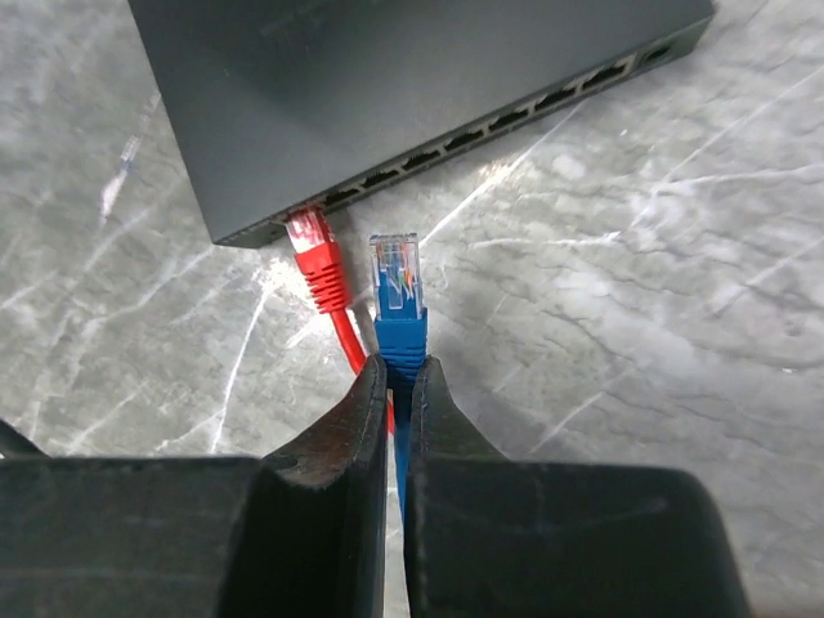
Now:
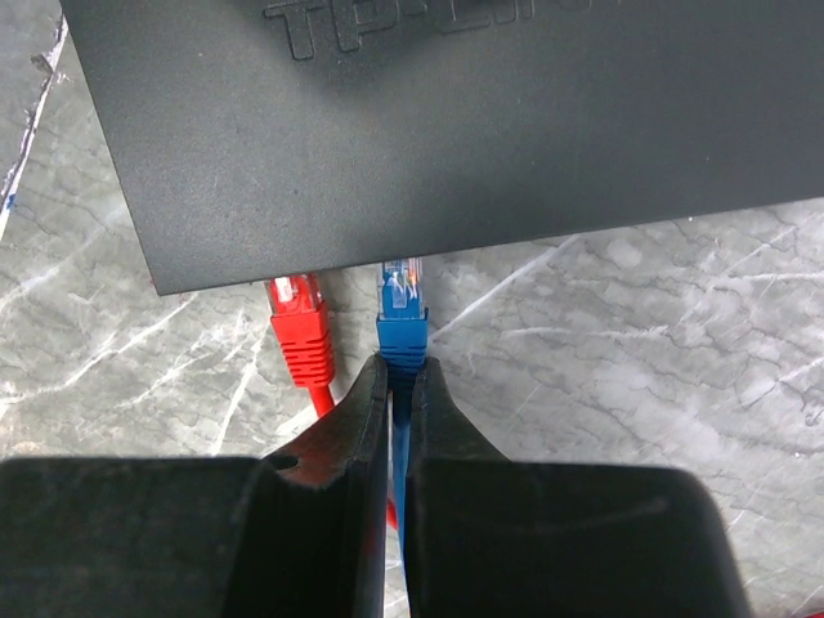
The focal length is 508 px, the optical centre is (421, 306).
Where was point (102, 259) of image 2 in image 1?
[177, 202]
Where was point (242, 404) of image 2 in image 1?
[260, 320]
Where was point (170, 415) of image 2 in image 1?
[207, 331]
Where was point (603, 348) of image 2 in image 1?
[561, 256]
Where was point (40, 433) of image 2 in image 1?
[115, 349]
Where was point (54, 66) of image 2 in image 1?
hidden
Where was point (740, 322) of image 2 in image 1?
[691, 225]
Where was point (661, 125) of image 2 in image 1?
[551, 27]
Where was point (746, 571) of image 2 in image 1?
[761, 523]
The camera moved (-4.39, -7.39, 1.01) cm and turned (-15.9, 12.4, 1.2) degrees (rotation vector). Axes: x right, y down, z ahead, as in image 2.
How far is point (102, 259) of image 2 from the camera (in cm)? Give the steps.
Same point in image 1: (177, 202)
Lens distortion: small
Without the rotation = (177, 202) rotated by (15.9, -12.4, -1.2) degrees = (-22, 19)
Disparity in y = 19 - 259 = -240 px
Pixels from centre = 19 - 306 = -287 px
Depth = (focal length * move down - pixels from centre * move ahead) / disparity = (508 * (-7.39) - (-287) * 1.01) / (-240) = (-3754.12 - (-289.87)) / (-240) = -3464.25 / (-240) = 14.4 cm
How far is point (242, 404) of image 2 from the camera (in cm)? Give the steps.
Same point in image 1: (260, 320)
Lens distortion: small
Without the rotation = (260, 320) rotated by (15.9, -12.4, -1.2) degrees = (118, 175)
Disparity in y = 175 - 404 = -229 px
Pixels from centre = 175 - 306 = -131 px
Depth = (focal length * move down - pixels from centre * move ahead) / disparity = (508 * (-7.39) - (-131) * 1.01) / (-229) = (-3754.12 - (-132.31)) / (-229) = -3621.81 / (-229) = 15.8 cm
